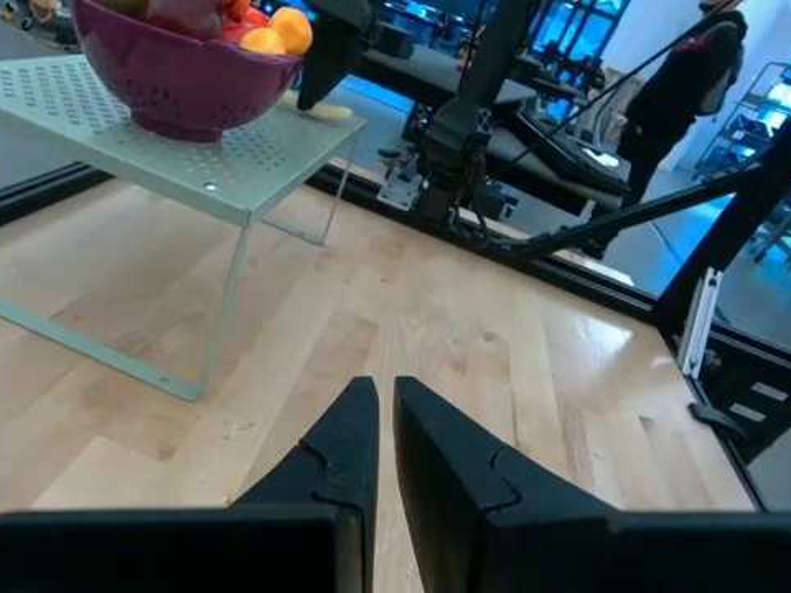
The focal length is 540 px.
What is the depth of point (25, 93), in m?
0.341
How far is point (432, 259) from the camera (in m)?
0.704
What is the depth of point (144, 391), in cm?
36.8
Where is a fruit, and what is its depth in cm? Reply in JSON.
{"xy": [264, 42], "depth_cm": 32.1}
